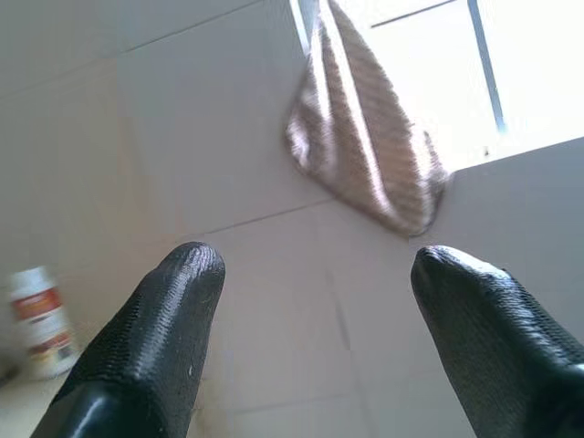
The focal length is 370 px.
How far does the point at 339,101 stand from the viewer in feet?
1.415

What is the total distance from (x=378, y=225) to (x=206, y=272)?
378 millimetres

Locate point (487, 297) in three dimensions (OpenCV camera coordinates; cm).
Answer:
(3.7, 1.5, 7.0)

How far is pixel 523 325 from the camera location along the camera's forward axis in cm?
6.3

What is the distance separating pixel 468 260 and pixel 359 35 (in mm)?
423

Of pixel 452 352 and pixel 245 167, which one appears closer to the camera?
pixel 452 352

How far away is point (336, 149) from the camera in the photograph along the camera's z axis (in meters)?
0.428

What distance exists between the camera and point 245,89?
44.4 centimetres

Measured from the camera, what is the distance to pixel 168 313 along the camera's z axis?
0.066 metres

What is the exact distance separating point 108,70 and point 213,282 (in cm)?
47.8

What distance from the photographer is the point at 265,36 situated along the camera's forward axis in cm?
43.4

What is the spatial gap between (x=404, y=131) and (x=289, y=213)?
165 mm

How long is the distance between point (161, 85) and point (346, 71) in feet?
0.746

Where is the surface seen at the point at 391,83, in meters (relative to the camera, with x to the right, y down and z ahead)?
(0.114, -0.159, 0.437)

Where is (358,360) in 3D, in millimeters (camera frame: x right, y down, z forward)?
(81, 183, 480)

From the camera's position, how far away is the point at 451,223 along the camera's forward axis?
0.434 metres

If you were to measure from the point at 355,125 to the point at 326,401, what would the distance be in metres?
0.359

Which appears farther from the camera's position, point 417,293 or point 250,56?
point 250,56

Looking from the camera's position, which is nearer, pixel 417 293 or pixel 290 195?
pixel 417 293

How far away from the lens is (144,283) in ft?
0.245

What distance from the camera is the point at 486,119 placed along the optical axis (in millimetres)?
493

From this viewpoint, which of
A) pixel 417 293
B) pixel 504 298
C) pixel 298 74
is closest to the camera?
pixel 504 298

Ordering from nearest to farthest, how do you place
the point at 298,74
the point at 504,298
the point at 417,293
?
the point at 504,298
the point at 417,293
the point at 298,74
